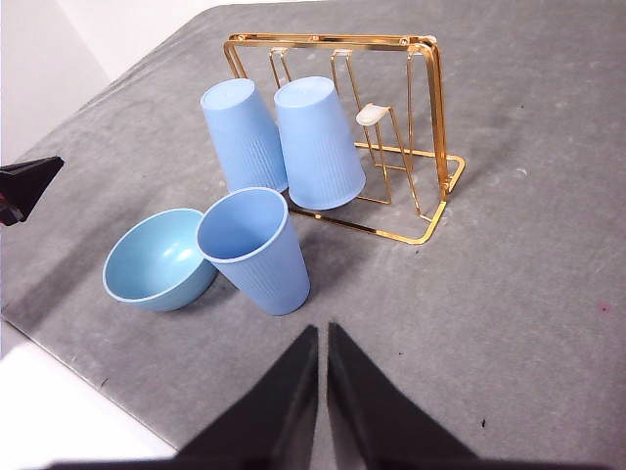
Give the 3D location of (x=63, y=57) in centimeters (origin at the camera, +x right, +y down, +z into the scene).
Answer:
(-81.0, -55.5, 139.0)

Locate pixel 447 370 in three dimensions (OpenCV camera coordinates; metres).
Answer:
(0.100, 0.108, 0.348)

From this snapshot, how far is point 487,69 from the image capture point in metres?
0.586

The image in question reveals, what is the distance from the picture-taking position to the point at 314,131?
39.6 centimetres

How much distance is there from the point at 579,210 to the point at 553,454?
22.1 cm

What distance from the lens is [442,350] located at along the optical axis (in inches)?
14.17

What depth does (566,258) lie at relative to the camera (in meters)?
0.380

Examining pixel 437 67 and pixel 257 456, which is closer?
pixel 257 456

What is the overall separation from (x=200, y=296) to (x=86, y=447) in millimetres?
168

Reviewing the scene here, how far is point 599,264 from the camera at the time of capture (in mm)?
368

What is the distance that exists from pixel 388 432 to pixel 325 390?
0.310 metres

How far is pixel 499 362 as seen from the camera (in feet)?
1.117

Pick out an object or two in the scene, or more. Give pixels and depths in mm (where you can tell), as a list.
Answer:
- teal-blue bowl [157, 258]: 501 mm
- gold wire cupboard [429, 93]
- periwinkle-blue ribbed cup [254, 248]

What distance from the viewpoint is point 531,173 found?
452mm

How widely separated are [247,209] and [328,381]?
290 mm

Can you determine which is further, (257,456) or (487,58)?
(487,58)

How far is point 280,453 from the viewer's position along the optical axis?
71mm

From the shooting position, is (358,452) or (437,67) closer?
(358,452)
